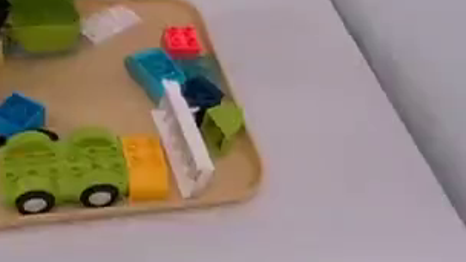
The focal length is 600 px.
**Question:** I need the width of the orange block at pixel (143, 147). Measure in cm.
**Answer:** 2.9 cm

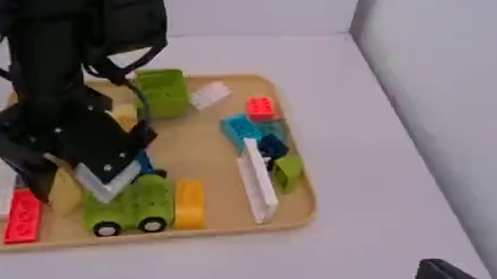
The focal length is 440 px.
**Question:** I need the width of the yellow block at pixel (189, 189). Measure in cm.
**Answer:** 3.1 cm

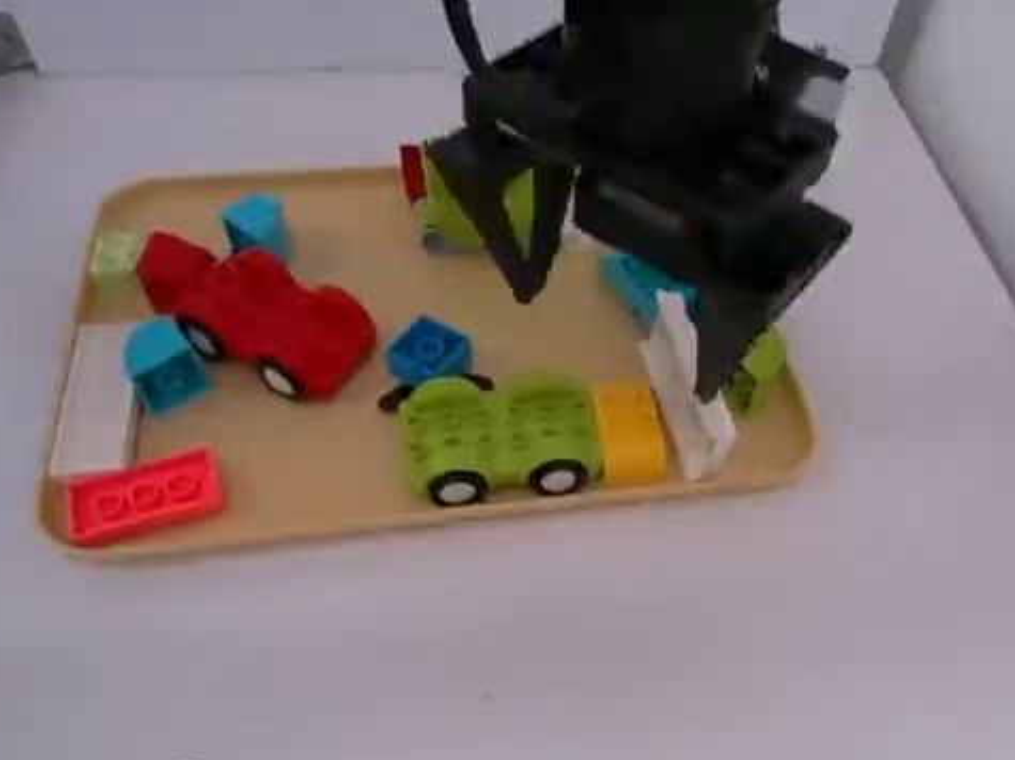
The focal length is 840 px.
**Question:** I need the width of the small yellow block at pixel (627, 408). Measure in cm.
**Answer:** 3.1 cm

